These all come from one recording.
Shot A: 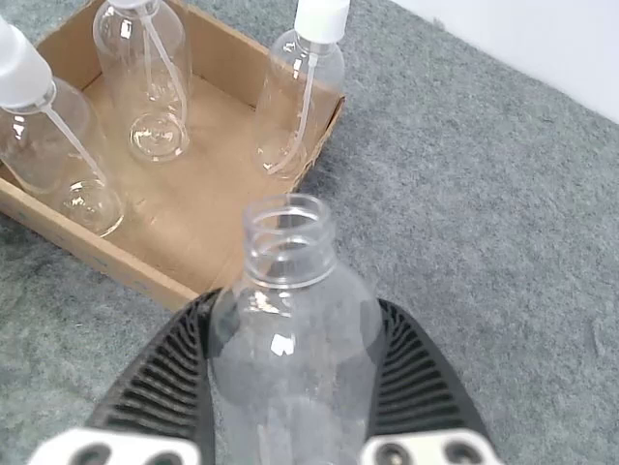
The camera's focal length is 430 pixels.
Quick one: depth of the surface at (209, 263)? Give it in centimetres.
32.2cm
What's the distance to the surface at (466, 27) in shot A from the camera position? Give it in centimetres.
46.9cm
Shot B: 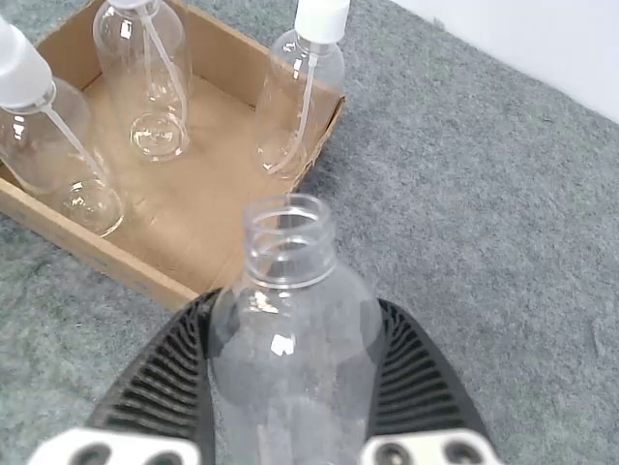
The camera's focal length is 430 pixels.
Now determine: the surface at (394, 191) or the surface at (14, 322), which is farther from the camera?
The surface at (394, 191)
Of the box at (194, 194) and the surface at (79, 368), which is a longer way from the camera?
The box at (194, 194)
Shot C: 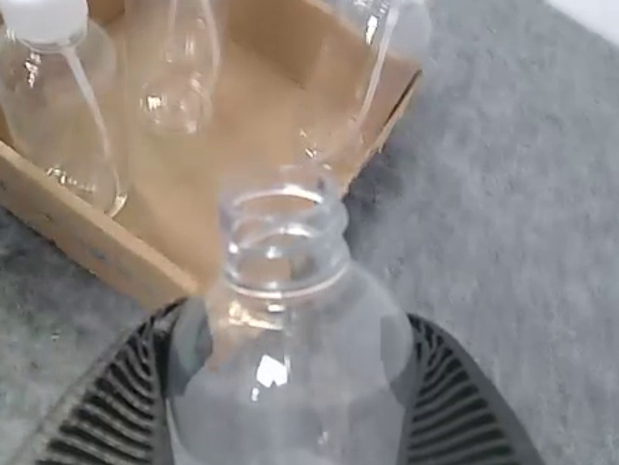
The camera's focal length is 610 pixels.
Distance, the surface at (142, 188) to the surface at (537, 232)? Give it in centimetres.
24.3cm
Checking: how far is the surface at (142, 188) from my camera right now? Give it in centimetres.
34.0cm
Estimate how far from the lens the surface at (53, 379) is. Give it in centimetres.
27.8cm
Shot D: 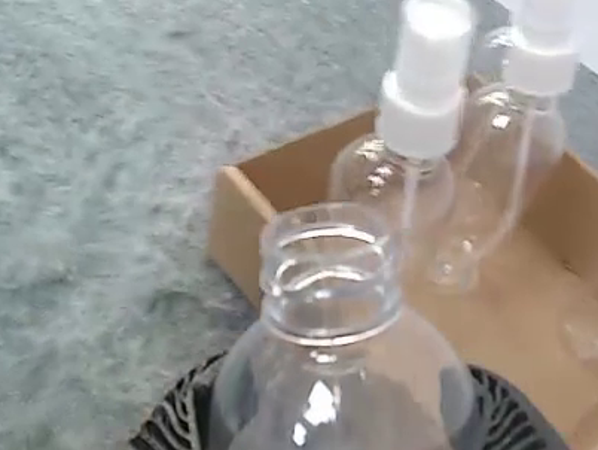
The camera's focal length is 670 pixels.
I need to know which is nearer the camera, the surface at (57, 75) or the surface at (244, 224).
The surface at (244, 224)
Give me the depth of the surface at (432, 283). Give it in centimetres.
34.9cm
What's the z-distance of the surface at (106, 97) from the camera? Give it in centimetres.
39.5cm
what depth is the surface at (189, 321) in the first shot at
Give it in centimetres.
11.4cm
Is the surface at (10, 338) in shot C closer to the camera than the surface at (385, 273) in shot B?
Yes
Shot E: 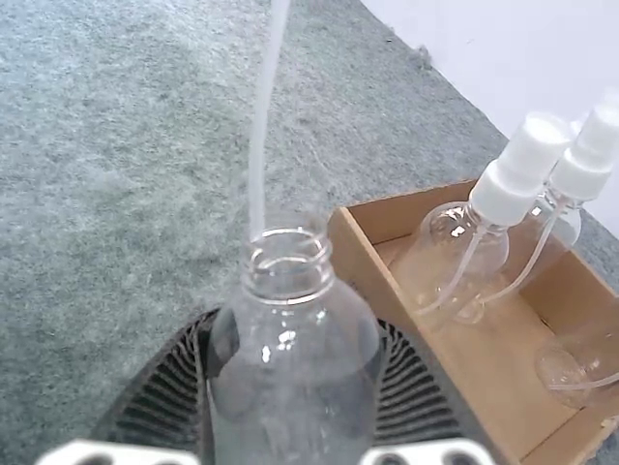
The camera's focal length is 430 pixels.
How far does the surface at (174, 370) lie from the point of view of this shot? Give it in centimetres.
9.8cm
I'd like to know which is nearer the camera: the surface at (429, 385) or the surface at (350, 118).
The surface at (429, 385)
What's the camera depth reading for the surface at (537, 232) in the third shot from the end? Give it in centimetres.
38.9cm
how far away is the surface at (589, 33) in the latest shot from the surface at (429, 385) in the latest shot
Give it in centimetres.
50.4cm
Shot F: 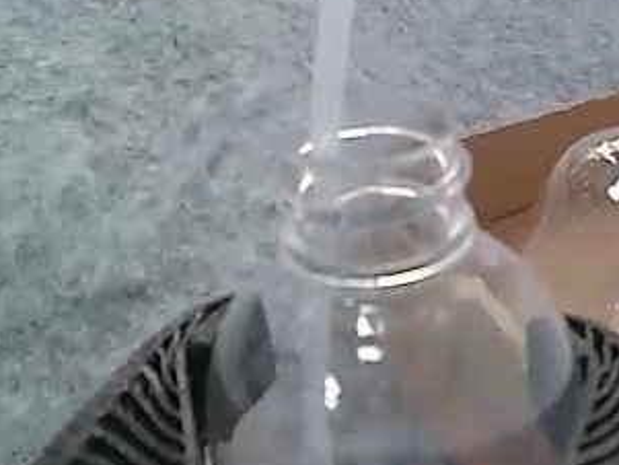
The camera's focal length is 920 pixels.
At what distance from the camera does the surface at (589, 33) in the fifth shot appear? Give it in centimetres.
45.4cm
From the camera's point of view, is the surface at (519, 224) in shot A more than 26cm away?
Yes
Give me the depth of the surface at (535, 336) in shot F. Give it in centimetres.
10.9cm
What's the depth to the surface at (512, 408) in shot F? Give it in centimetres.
10.7cm
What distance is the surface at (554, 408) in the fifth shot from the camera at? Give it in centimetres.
30.2cm
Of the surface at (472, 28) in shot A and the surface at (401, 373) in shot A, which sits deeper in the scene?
The surface at (472, 28) in shot A
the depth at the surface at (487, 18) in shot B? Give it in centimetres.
45.5cm
